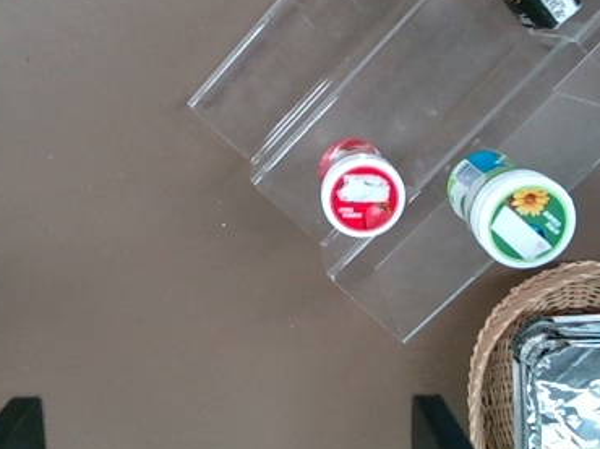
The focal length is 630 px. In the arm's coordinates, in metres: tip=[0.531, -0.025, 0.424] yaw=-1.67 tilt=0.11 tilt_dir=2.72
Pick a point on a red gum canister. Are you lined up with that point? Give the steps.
Red gum canister: at (362, 188)
Going straight down, the gripper lands at: (277, 135)
Offset right in the picture ≈ 0.059 m
Offset up in the picture ≈ -0.010 m
Picture right, in the arm's axes = (cos(yaw), sin(yaw)) = (cos(-1.67), sin(-1.67)) = (-0.099, -0.995)
Picture up, in the arm's axes = (-sin(yaw), cos(yaw)) = (0.995, -0.099)
Move = offset right · picture right + offset up · picture up = 0.059 · (-0.099, -0.995) + (-0.010) · (0.995, -0.099) = (-0.016, -0.058) m
Goal = tip + move = (0.531, -0.025) + (-0.016, -0.058) = (0.515, -0.083) m
Length of the move = √((-0.016)² + (-0.058)²) = 0.060 m
Lined up (within 0.02 m)? 0.060 ≥ 0.02, so no
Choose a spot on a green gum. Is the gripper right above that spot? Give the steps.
Green gum: at (516, 211)
Going straight down, the gripper lands at: (277, 135)
Offset right in the picture ≈ 0.140 m
Offset up in the picture ≈ -0.009 m
Picture right, in the arm's axes = (cos(yaw), sin(yaw)) = (cos(-1.67), sin(-1.67)) = (-0.099, -0.995)
Picture up, in the arm's axes = (-sin(yaw), cos(yaw)) = (0.995, -0.099)
Move = offset right · picture right + offset up · picture up = 0.140 · (-0.099, -0.995) + (-0.009) · (0.995, -0.099) = (-0.023, -0.138) m
Goal = tip + move = (0.531, -0.025) + (-0.023, -0.138) = (0.508, -0.163) m
Length of the move = √((-0.023)² + (-0.138)²) = 0.140 m
Lined up (within 0.02 m)? 0.140 ≥ 0.02, so no
